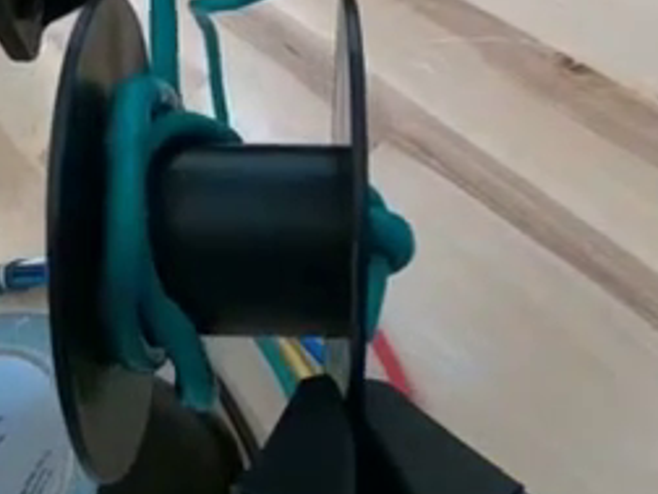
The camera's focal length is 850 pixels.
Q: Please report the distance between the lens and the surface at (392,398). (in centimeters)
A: 9.4
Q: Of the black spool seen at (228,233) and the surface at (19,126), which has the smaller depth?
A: black spool seen at (228,233)
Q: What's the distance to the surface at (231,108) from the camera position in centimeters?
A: 36.7
